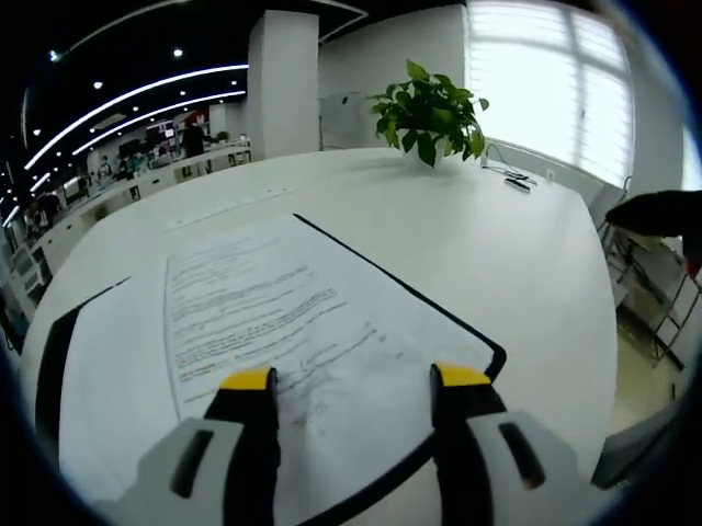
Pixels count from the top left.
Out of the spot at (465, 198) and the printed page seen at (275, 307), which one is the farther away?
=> spot at (465, 198)
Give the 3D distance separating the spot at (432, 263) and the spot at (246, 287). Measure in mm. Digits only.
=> 181
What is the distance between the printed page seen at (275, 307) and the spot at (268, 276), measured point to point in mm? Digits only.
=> 42
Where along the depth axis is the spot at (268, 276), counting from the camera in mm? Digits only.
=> 195
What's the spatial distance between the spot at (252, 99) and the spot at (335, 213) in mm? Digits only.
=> 2878
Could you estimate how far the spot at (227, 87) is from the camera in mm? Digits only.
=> 4208
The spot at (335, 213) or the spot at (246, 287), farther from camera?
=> spot at (335, 213)
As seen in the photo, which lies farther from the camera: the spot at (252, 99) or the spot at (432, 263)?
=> spot at (252, 99)
